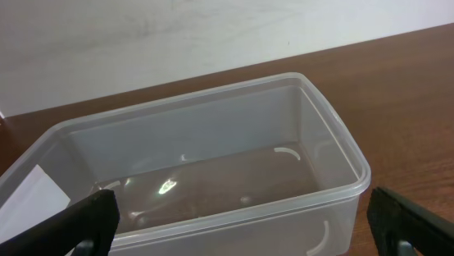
- camera-to-white label distance: 267 millimeters
- the white label L/R of the fingertips: Left
- claw tip to the container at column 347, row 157 distance: 134 millimeters
